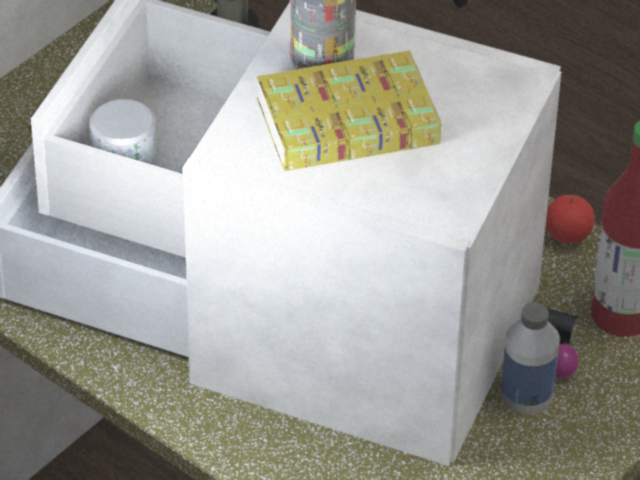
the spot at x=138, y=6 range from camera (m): 3.17
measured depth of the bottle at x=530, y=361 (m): 3.07
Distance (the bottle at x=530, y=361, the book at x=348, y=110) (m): 0.37
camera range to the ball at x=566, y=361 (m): 3.15
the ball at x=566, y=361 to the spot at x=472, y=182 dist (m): 0.34
